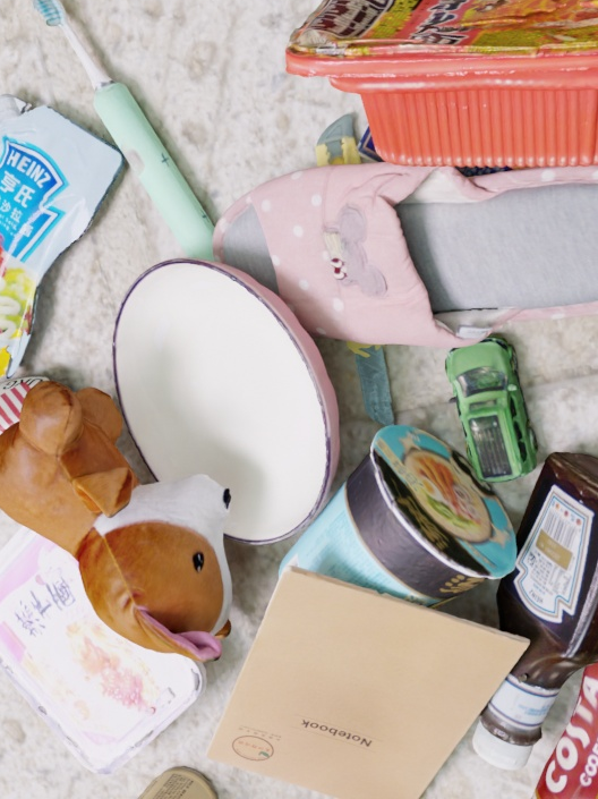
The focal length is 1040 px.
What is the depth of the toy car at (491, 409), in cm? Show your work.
Edge pixels: (476, 343), (509, 481)
Real span ≈ 8.6 cm
Span in the image = √((509 - 476)² + (481 - 343)²) = 142 px
Distance = focal length · real span / span in the image = 1040 · 8.6 / 142 = 63.0 cm
